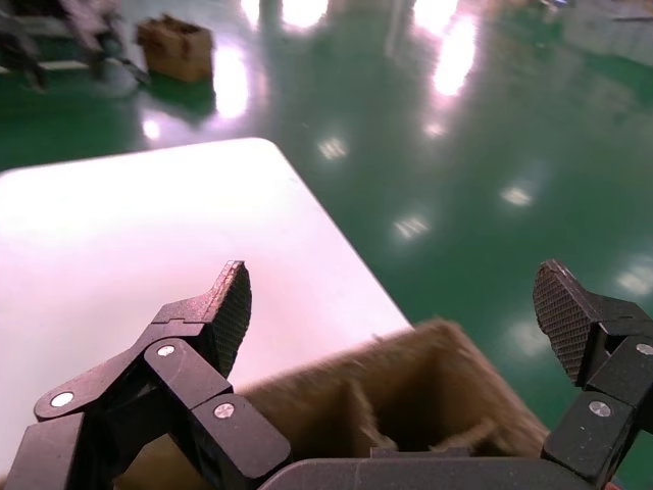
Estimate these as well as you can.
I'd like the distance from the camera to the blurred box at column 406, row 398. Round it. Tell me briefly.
Close to 0.40 m.

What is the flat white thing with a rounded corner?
A tabletop

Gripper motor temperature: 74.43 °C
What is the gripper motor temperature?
The gripper motor temperature is 74.43 °C.

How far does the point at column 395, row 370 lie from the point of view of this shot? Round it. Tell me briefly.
Looks like 0.37 m.

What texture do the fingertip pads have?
The pads have a fine, raised grid-like texture.

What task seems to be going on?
A robot gripper with open jaws seems to be reaching over an open container beside a table.

